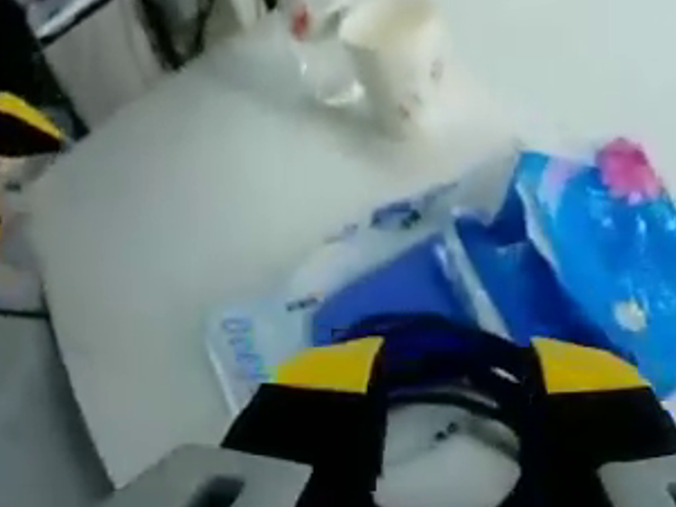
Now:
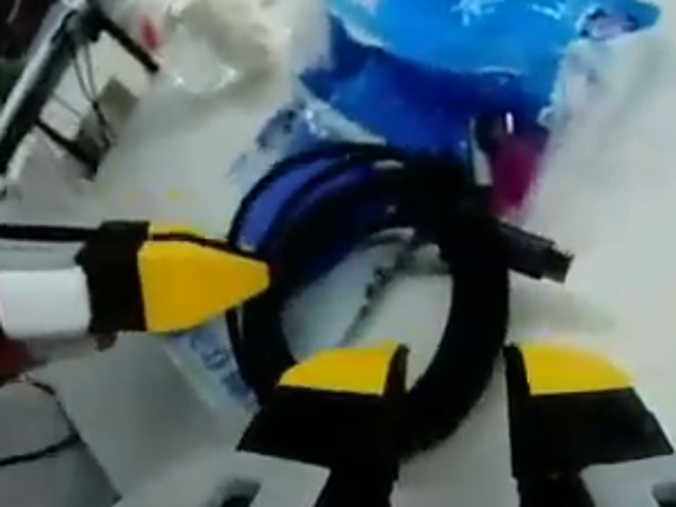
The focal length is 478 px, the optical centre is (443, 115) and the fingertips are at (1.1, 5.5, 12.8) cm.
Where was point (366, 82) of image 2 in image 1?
[512, 266]
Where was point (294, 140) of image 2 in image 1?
[414, 251]
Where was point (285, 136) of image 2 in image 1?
[401, 231]
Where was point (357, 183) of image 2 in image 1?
[466, 352]
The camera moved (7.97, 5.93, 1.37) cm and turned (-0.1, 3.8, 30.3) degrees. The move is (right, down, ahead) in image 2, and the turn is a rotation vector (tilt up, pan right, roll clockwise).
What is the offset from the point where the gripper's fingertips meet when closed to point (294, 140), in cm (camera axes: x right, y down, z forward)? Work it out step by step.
Same point in image 1: (414, 251)
Lens distortion: small
With the camera's turn undone = (414, 251) rotated by (0.1, -3.8, -30.3) degrees = (456, 255)
Parallax in x = 456 - 294 = 162 px
Pixels from centre = 456 - 443 = 13 px
Depth = (focal length × move right - pixels from centre × move ahead) / parallax = (478 × 7.97 - 13 × 1.37) / 162 = (3809.66 - 17.81) / 162 = 3791.85 / 162 = 23.4 cm
Right of the camera ≈ -7.6 cm
Down from the camera ≈ 1.3 cm
Offset = (right, down, depth) - fingertips = (-7.6, 1.3, 23.4) - (1.1, 5.5, 12.8) = (-8.7, -4.2, 10.6) cm
Would the fingertips close on that exact spot? no
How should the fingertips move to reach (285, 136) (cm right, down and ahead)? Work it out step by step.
Same point in image 1: (401, 231)
Lens distortion: small
With the camera's turn undone = (401, 231) rotated by (0.1, -3.8, -30.3) degrees = (435, 244)
Parallax in x = 435 - 285 = 150 px
Pixels from centre = 435 - 443 = -8 px
Depth = (focal length × move right - pixels from centre × move ahead) / parallax = (478 × 7.97 - (-8) × 1.37) / 150 = (3809.66 - (-10.96)) / 150 = 3820.62 / 150 = 25.5 cm
Right of the camera ≈ -8.8 cm
Down from the camera ≈ 1.1 cm
Offset = (right, down, depth) - fingertips = (-8.8, 1.1, 25.5) - (1.1, 5.5, 12.8) = (-9.9, -4.4, 12.7) cm
Would the fingertips close on that exact spot? no
